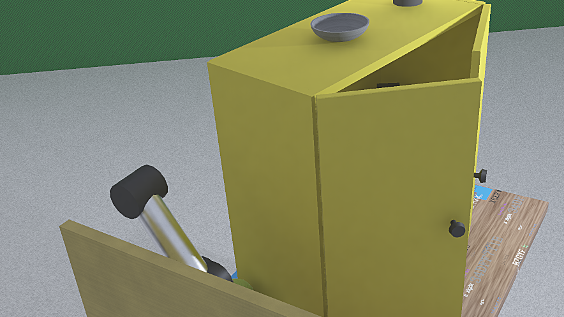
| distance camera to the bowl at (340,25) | 1225 millimeters |
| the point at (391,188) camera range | 1079 millimeters |
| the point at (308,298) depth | 1234 millimeters |
